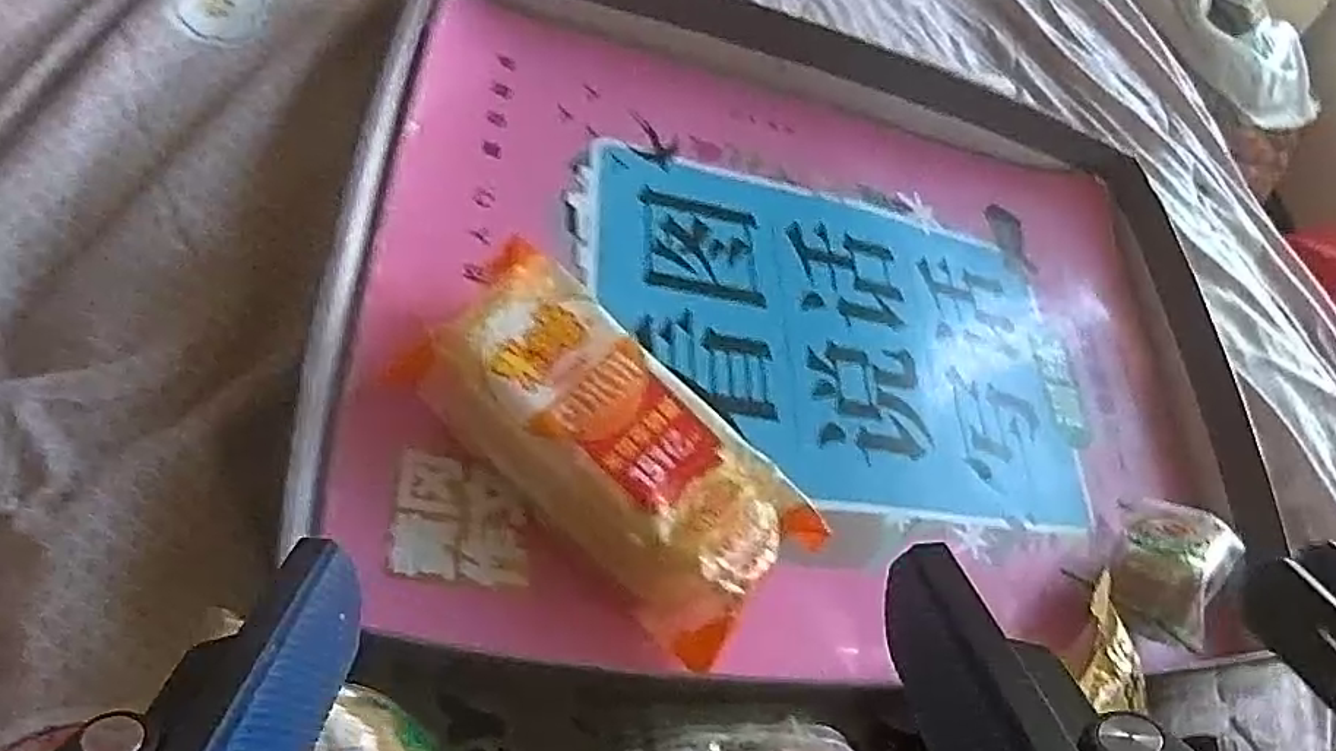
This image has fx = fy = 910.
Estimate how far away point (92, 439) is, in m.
0.165
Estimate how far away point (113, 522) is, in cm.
15.7
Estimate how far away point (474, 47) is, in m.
0.277
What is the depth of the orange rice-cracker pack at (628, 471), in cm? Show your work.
Physical size ~ 8.6 cm
Endpoints: (460, 313), (751, 586)
Size in the image = sqrt((751 - 460)**2 + (586 - 313)**2) = 399 px
Distance = focal length * physical size / size in the image = 910 * 8.6 / 399 = 19.6 cm
